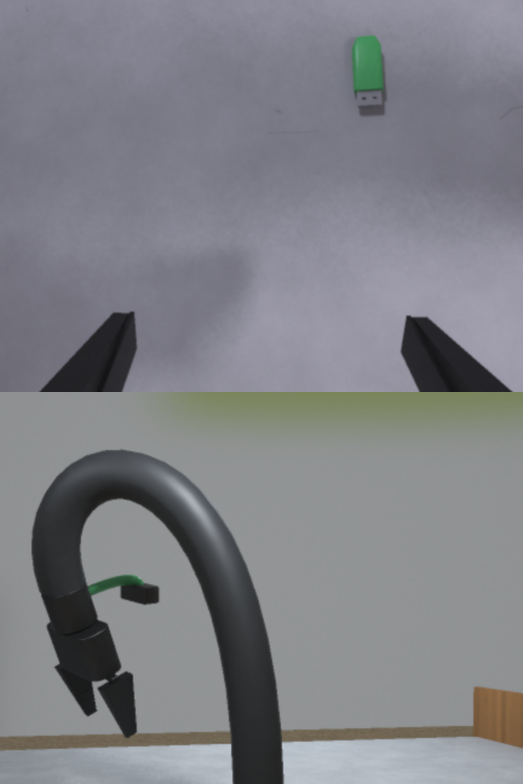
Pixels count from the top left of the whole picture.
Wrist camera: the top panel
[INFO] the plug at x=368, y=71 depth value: 10.5in
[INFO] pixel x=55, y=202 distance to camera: 11.5in
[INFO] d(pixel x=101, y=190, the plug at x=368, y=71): 7.1in
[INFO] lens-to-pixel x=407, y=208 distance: 10.3in
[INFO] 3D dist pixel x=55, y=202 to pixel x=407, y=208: 8.6in
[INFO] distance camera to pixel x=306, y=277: 10.4in
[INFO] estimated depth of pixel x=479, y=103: 10.4in
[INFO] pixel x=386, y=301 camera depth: 10.1in
